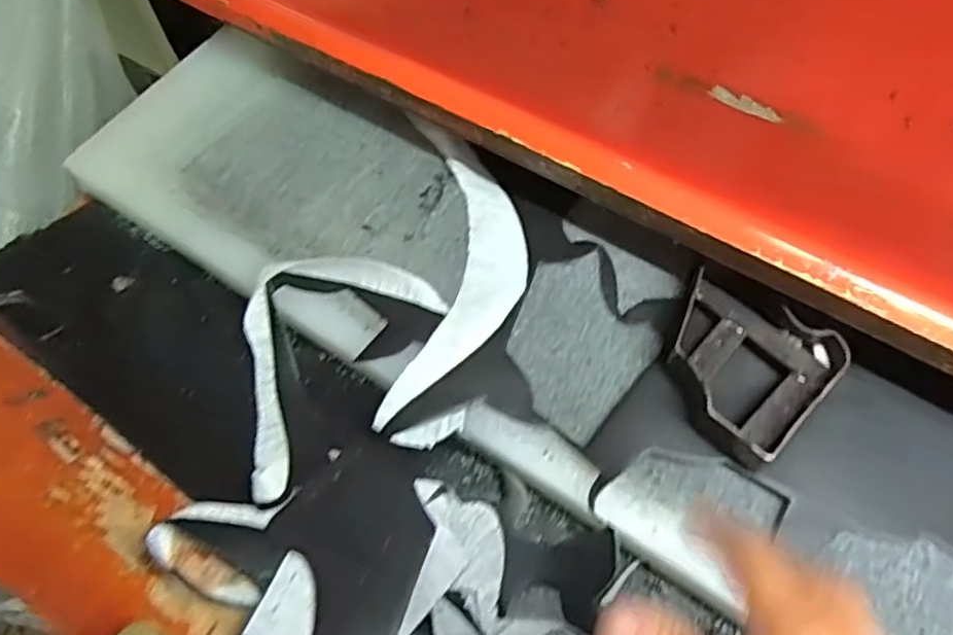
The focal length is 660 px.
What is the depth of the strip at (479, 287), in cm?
50.6
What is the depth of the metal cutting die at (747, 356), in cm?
45.0
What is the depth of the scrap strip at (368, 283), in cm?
48.9
